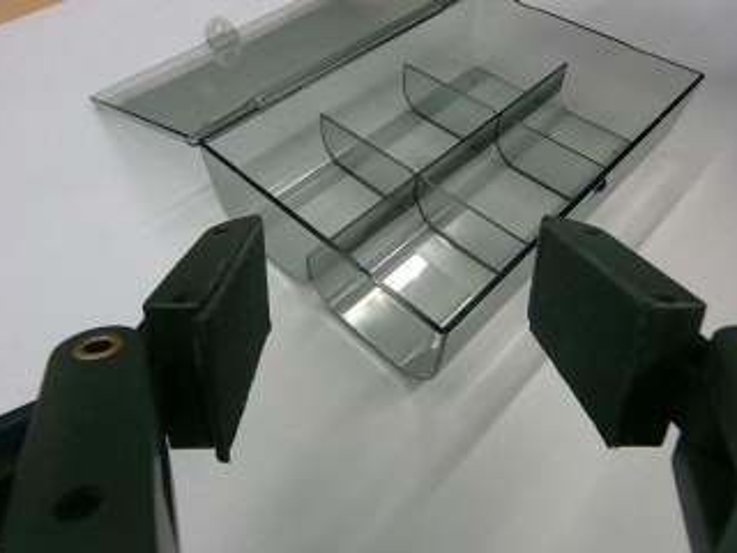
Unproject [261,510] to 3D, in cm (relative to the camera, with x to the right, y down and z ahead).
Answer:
(-3.3, 7.2, 15.2)

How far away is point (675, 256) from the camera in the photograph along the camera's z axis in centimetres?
21.3

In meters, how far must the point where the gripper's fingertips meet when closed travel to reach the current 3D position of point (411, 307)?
0.032

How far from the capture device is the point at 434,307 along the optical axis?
0.644 feet

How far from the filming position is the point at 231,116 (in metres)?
0.200

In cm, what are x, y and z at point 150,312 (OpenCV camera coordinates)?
(-3.2, 0.5, 7.2)

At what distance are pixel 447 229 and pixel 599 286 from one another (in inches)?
5.42

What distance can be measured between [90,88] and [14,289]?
0.147 meters

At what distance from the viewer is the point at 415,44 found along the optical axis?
0.832ft

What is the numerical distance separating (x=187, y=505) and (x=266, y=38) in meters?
0.287

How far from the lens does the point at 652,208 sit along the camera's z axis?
232 millimetres

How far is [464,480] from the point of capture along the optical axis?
0.518 ft

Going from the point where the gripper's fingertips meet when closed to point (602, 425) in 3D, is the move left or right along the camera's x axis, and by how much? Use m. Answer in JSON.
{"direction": "right", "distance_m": 0.030}

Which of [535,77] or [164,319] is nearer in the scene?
[164,319]

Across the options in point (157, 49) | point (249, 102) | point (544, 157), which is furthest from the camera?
point (157, 49)

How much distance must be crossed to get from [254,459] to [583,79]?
23.6 cm

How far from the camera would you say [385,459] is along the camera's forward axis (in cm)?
16.2

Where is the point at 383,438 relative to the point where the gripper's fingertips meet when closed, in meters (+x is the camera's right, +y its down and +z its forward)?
(-0.005, 0.048, 0.054)

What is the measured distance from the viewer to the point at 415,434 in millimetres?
167

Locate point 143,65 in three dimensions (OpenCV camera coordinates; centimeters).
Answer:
(-14.0, -13.2, 30.8)

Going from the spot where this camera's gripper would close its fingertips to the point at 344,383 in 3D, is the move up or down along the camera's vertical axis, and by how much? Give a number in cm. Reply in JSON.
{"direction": "down", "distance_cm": 3.2}

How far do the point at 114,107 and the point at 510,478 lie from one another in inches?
10.74

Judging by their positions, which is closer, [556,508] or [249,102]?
[556,508]

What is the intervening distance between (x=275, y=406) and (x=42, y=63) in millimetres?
284

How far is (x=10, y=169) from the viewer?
9.76 inches

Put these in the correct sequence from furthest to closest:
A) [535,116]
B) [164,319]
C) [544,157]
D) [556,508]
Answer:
[535,116] → [544,157] → [556,508] → [164,319]

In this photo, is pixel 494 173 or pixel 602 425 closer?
pixel 602 425
